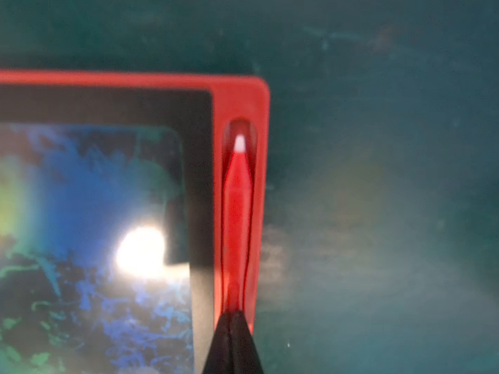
### lateral/vertical alignment correction for the red stylus at 236,206
(Unit: meters) Format: JSON Use signs: + is left and up.
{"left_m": -0.002, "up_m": 0.052}

### Which side of the fingers is the tablet at 57,176 on, and how far over, in meters? Format: JSON Positive means left.
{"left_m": 0.052}

### End effector frame, image vertical: up or down toward the tablet at 57,176? Format: JSON
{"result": "up"}

